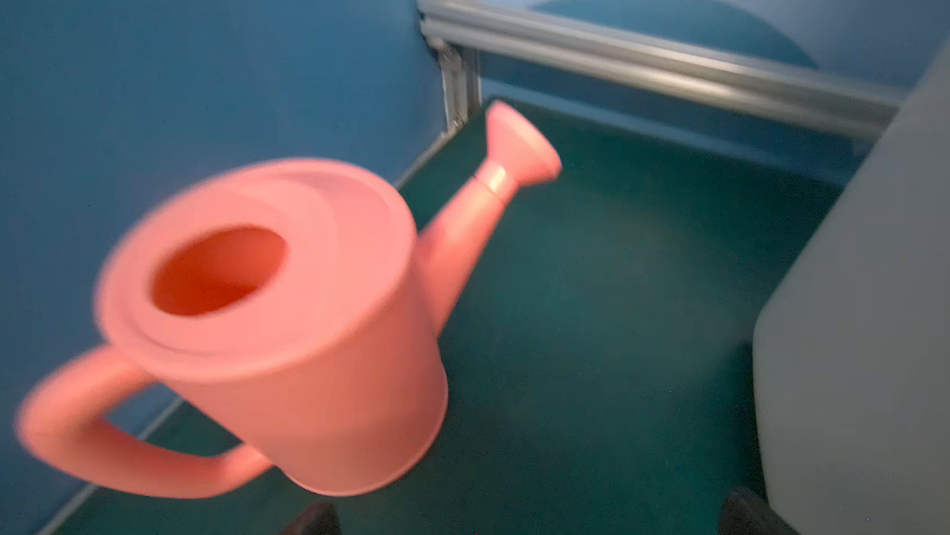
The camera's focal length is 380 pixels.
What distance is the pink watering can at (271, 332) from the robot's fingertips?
Approximately 8 centimetres.
